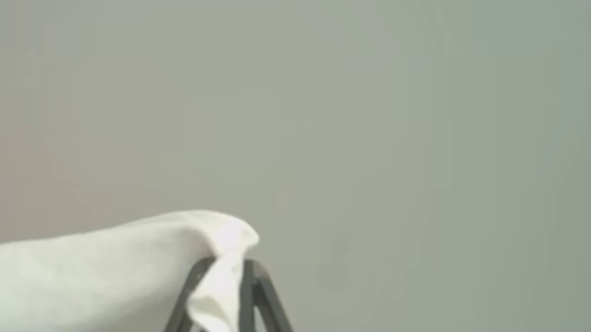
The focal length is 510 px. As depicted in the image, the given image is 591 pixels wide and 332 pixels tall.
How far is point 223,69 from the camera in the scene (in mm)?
250

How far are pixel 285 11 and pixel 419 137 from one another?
0.093m

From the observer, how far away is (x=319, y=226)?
0.275 meters

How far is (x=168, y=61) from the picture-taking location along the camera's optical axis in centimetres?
24.4

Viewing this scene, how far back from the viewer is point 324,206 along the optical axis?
0.897 feet

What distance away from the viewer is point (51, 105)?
9.29 inches

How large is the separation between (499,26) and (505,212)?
97 mm

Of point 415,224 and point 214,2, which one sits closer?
point 214,2

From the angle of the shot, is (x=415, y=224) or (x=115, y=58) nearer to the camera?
(x=115, y=58)

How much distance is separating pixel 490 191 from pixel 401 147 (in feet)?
0.183

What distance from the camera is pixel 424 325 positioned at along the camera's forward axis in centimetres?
29.8

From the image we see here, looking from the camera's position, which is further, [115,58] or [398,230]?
[398,230]

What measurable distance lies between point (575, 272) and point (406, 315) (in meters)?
0.098

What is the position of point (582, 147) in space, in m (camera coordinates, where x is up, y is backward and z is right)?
(0.008, -0.291, 0.148)

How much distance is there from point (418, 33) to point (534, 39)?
0.058 meters

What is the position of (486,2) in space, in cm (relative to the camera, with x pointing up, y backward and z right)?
(7.7, -26.8, 8.9)

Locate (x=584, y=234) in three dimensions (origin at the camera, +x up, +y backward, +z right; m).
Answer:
(-0.039, -0.303, 0.158)

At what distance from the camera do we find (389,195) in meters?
0.279

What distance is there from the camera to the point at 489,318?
304 millimetres

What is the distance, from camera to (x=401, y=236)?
0.936 feet

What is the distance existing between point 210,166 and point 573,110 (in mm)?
188
